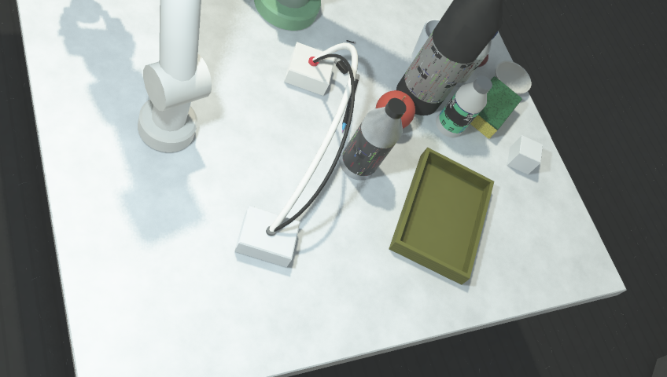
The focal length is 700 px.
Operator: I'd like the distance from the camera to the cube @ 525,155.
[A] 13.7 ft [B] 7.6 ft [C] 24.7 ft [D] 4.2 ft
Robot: [D]
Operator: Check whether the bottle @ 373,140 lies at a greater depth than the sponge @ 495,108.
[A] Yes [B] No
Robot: [B]
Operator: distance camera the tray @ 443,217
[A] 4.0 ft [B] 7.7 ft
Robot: [A]
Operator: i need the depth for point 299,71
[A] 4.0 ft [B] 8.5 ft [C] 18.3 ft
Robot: [A]
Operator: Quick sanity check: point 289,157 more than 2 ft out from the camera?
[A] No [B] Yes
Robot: [B]
